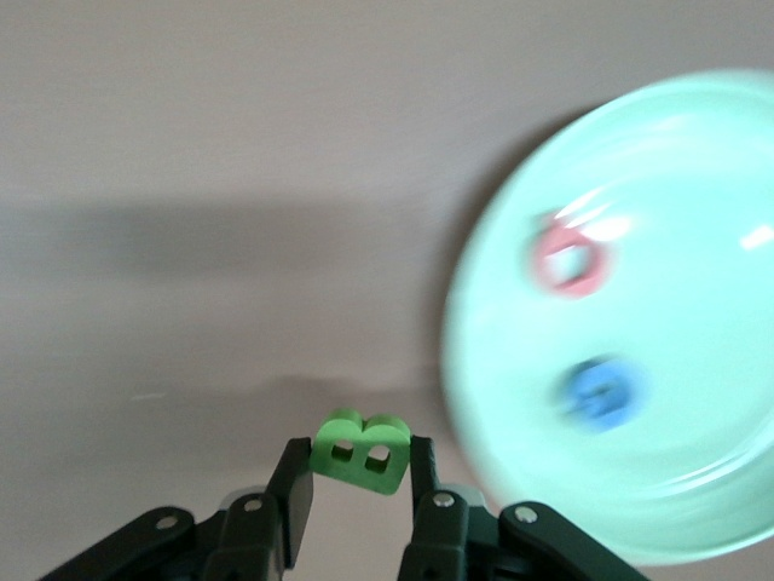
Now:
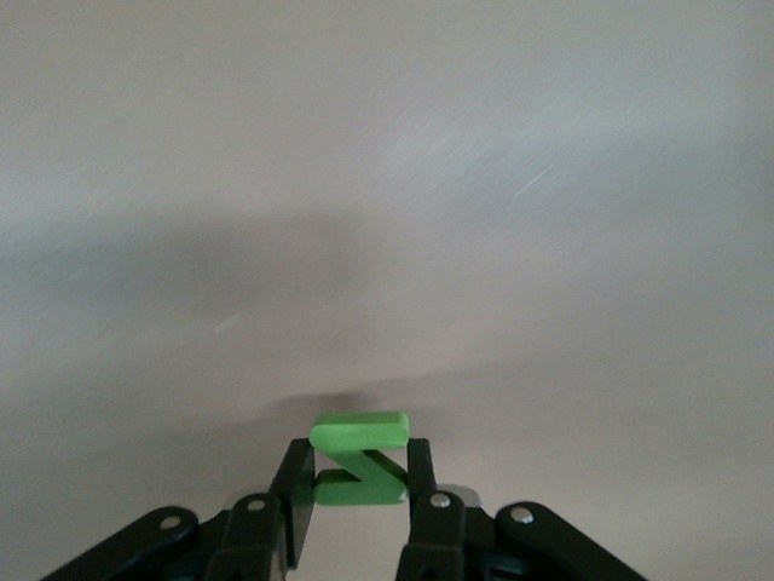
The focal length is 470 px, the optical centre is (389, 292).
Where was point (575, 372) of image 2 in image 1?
hidden
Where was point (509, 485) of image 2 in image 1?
out of view
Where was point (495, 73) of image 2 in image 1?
[120, 290]
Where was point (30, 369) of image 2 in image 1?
out of view
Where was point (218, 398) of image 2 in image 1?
out of view
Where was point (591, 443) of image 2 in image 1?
out of view
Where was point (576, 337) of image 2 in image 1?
hidden
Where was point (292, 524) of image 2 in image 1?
on the gripper
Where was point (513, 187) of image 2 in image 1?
[138, 389]
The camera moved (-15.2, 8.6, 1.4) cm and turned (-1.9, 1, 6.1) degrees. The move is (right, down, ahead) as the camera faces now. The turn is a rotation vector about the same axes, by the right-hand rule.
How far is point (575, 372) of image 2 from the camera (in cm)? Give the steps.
In image 1: hidden, so can't triangulate
Depth ≈ 19.6 cm
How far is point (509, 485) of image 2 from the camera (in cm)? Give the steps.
In image 1: out of view, so can't triangulate
Depth ≈ 20.1 cm
